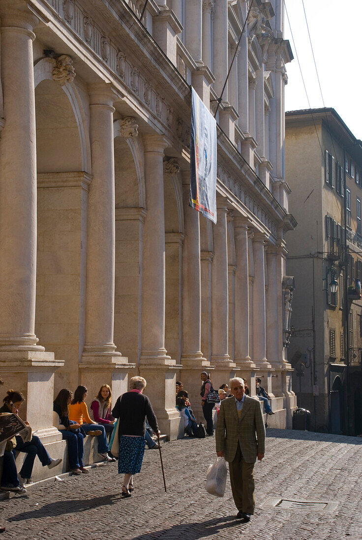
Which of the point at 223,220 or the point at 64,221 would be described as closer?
the point at 64,221

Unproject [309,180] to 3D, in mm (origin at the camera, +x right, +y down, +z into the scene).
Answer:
(7243, -5047, 44250)

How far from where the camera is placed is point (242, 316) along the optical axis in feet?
90.5

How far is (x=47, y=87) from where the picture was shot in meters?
13.2

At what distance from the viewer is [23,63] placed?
10.8 meters

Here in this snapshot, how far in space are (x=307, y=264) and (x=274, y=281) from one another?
9.51 m

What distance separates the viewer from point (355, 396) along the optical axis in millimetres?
49375

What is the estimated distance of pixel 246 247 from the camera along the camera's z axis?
1091 inches

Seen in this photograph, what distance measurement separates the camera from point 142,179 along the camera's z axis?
685 inches

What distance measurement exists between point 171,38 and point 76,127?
18.1 feet

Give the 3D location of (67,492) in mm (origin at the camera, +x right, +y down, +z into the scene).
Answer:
(-1372, 2681, 9430)

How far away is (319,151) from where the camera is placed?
44500mm

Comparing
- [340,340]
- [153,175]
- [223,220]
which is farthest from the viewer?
[340,340]

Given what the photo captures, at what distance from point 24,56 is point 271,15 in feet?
78.6

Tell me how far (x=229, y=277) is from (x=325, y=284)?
17.1 m

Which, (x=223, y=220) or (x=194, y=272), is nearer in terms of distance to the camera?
(x=194, y=272)

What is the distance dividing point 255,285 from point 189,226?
1109cm

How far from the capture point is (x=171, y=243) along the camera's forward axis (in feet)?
67.5

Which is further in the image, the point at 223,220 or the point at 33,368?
the point at 223,220

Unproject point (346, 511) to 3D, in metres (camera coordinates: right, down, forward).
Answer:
(1.85, 2.71, 8.76)

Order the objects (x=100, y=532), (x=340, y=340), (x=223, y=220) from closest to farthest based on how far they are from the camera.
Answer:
(x=100, y=532)
(x=223, y=220)
(x=340, y=340)

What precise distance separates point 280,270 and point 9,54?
25476 mm

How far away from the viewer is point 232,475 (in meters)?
8.26
